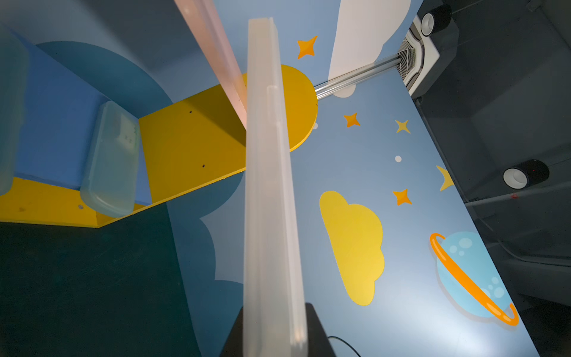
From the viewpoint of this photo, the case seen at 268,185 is 84 mm away.
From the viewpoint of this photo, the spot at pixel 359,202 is 685 mm away.
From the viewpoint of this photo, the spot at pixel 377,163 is 696 mm away.
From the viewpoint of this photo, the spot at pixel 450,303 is 606 mm away.
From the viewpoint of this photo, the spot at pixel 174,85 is 534 mm away.
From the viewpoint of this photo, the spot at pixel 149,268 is 548 mm away.
